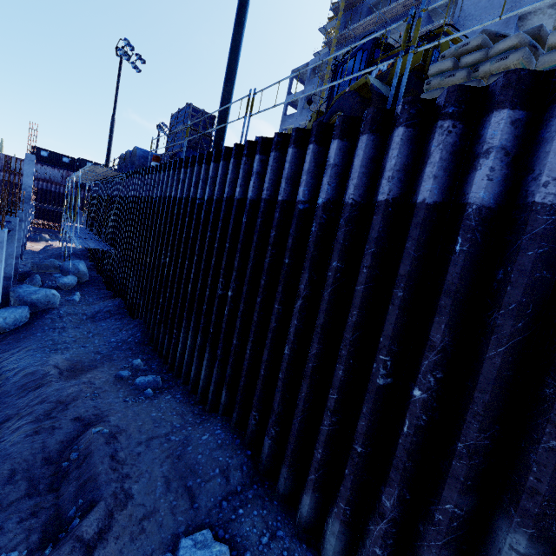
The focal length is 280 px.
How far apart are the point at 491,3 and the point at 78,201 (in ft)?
116

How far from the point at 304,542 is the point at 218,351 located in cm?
347

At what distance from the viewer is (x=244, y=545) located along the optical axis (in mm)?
3678

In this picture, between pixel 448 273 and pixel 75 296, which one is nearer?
pixel 448 273

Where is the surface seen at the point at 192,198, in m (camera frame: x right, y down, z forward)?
(-2.43, -2.26, 7.89)

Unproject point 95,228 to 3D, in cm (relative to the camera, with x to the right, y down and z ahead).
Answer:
(-1395, -381, 2120)

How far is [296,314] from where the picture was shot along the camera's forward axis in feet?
14.4

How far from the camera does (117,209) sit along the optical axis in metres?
15.4

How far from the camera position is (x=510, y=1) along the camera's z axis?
2247 cm

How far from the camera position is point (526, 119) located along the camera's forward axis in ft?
8.42

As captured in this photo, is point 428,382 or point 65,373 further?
point 65,373

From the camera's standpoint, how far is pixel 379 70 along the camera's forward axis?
7.47m

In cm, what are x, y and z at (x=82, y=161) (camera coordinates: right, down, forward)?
(-3305, -1972, 4691)

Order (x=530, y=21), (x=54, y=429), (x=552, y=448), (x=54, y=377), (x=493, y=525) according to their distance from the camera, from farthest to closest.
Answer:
(x=530, y=21), (x=54, y=377), (x=54, y=429), (x=493, y=525), (x=552, y=448)

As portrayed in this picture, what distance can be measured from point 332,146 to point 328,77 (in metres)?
40.4

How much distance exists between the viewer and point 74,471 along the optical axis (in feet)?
15.1

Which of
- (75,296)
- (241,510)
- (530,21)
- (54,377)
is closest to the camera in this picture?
(241,510)

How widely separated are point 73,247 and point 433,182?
28428 millimetres

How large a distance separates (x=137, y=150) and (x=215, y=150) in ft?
36.4

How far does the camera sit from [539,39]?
11.5ft

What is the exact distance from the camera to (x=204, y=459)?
15.6 feet

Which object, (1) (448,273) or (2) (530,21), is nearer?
(1) (448,273)

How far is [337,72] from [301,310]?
29.0ft
